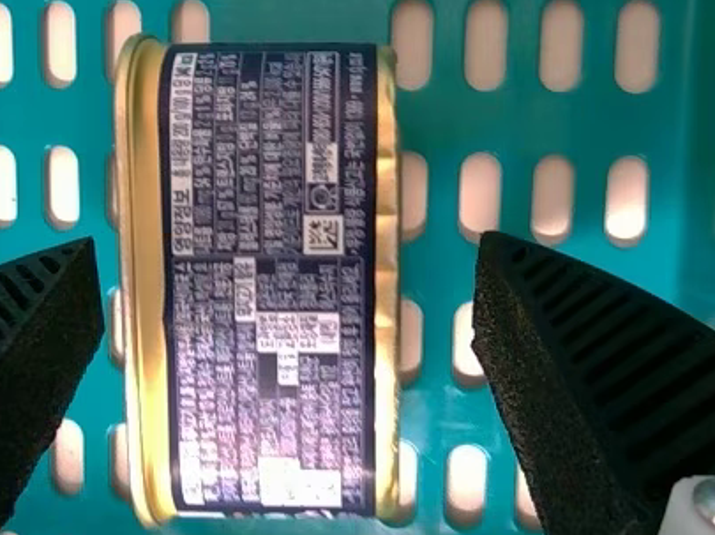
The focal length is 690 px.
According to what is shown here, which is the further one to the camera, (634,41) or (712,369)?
(634,41)

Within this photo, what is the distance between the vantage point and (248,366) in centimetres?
12.7

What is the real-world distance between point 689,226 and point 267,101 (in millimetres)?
111

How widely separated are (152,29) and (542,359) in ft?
0.43

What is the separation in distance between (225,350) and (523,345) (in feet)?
0.17

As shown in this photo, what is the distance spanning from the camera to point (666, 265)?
0.18m

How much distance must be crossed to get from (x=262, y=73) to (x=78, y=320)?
5.6 centimetres

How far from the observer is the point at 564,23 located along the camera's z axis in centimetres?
16.9

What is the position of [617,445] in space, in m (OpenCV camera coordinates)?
(0.030, 0.021, 0.082)

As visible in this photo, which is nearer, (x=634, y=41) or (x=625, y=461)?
(x=625, y=461)

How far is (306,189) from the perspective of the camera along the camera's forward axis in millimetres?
124

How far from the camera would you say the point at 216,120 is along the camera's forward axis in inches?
4.85

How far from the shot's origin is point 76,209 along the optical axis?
182 millimetres

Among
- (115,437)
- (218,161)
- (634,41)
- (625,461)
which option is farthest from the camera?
(115,437)

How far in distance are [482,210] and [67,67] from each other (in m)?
0.12

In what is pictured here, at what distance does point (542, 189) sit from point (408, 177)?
34mm

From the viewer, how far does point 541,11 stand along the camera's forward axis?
0.17m

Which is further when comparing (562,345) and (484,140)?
(484,140)

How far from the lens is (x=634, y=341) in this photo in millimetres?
100

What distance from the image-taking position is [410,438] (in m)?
0.18

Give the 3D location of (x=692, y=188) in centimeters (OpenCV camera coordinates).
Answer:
(8.2, -2.0, 17.1)

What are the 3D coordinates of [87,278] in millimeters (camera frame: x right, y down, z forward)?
(-51, 2, 128)

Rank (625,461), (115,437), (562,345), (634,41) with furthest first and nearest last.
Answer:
(115,437) → (634,41) → (562,345) → (625,461)
